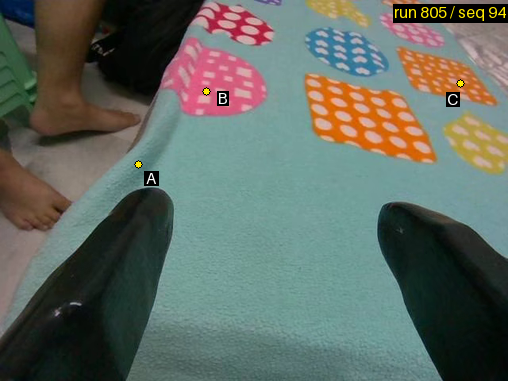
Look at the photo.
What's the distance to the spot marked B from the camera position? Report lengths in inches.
12.8 in
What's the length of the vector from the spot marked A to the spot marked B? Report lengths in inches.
5.1 in
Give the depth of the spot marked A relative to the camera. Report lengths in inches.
9.1 in
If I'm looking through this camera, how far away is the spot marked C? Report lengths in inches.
19.5 in
